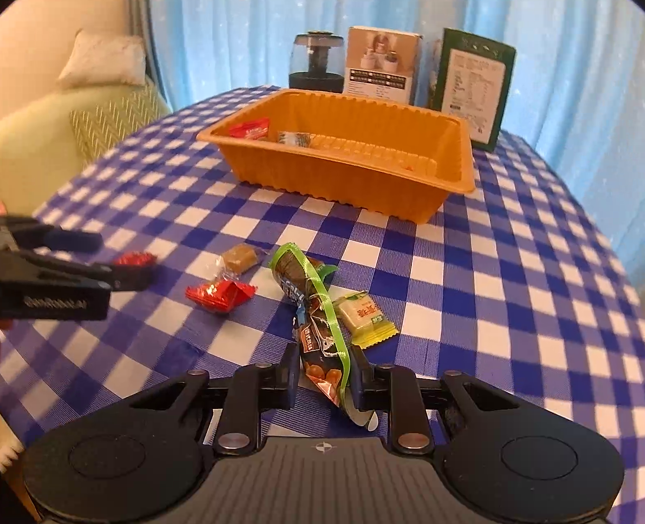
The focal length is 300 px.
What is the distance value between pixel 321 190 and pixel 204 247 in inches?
4.98

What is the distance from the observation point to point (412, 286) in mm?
228

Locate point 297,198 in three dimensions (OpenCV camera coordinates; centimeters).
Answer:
(-2.6, -6.5, 30.9)

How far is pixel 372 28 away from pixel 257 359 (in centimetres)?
61.0

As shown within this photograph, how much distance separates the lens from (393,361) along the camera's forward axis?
0.179 metres

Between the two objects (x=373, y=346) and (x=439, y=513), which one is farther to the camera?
(x=373, y=346)

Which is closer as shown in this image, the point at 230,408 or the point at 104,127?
the point at 230,408

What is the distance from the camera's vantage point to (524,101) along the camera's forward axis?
22.63 inches

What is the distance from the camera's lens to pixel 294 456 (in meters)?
0.051

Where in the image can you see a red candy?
(133, 260)

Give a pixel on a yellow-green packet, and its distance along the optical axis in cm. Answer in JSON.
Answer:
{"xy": [365, 317], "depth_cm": 19.1}

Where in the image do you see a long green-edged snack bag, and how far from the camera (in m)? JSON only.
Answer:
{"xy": [312, 307], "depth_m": 0.151}

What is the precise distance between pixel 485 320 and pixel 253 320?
0.551 feet

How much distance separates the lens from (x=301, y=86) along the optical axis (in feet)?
1.951

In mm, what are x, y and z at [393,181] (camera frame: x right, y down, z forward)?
(61, -69, 252)

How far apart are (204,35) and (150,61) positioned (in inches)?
14.75

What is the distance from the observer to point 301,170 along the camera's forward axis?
28.4cm

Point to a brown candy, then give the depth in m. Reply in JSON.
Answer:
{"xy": [240, 258], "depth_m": 0.225}

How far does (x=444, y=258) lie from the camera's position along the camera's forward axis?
0.253 m

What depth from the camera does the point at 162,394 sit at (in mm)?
73

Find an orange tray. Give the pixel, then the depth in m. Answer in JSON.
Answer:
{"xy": [324, 175], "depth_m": 0.279}

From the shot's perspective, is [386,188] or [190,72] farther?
[190,72]
